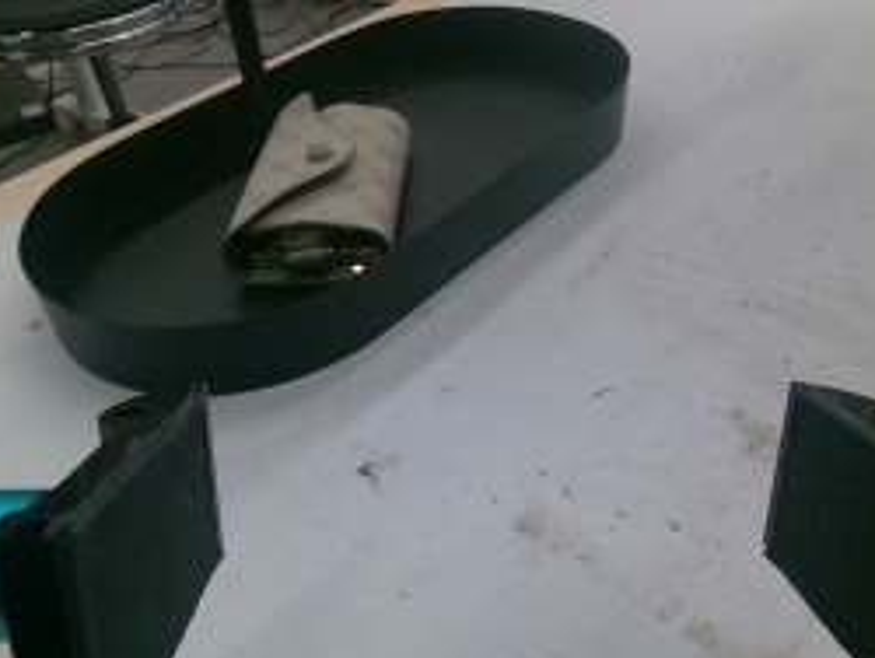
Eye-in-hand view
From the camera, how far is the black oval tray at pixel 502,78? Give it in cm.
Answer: About 40.2 centimeters.
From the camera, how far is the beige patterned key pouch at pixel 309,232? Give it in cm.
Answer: About 28.0 centimeters.
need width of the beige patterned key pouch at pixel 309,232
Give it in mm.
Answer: About 56 millimeters, judging by the image.
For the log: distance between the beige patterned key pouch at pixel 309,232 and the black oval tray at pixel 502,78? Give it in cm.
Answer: It's about 18.6 centimeters.
